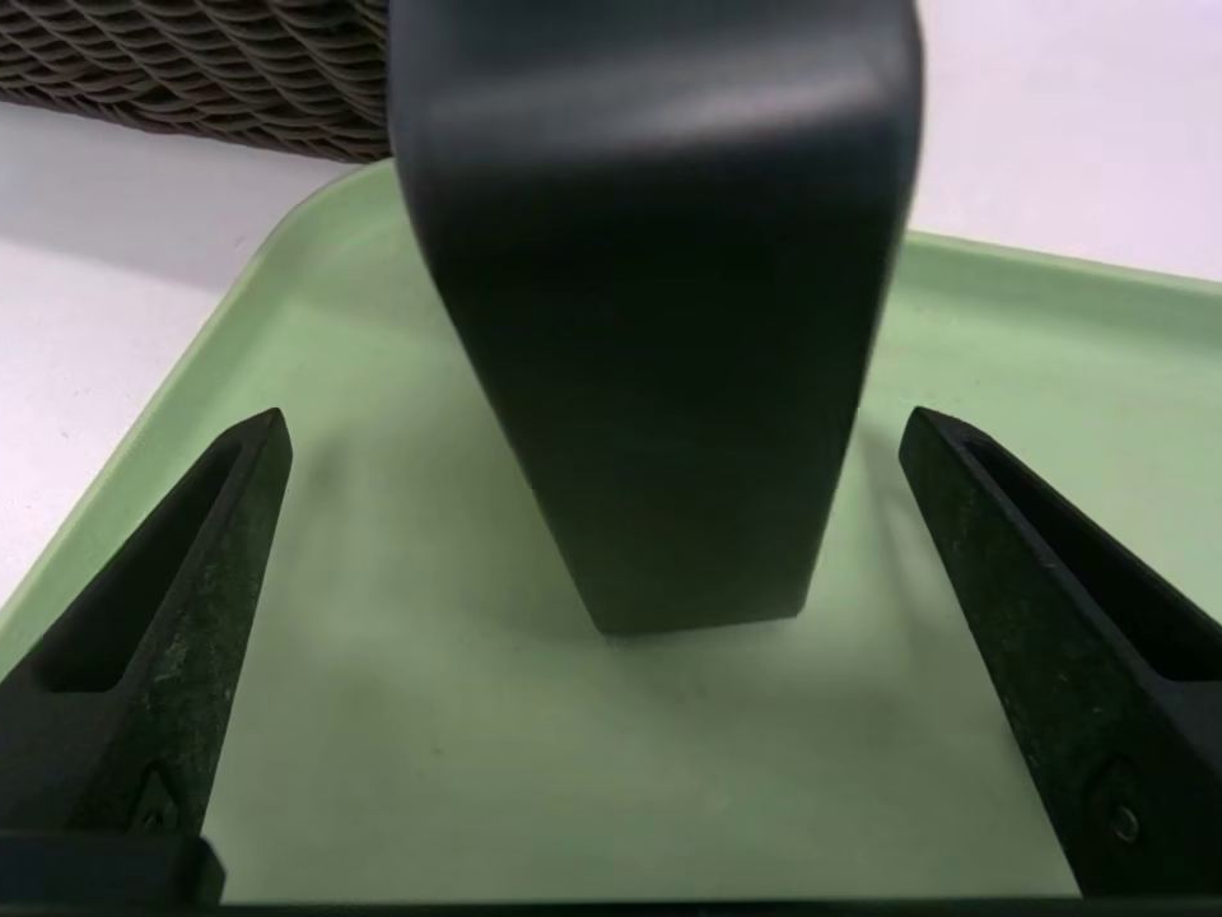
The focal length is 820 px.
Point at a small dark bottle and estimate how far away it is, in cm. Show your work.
Position in the image: (653, 320)
Edges: (451, 317), (878, 317)
Size in the image = 878 − 451 = 427 px
Physical size ≈ 3.3 cm
Distance = focal length × physical size / size in the image = 820 × 3.3 / 427 = 6.3 cm
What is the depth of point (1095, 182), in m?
0.170
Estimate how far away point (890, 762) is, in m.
0.123
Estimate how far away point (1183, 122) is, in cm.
17.2
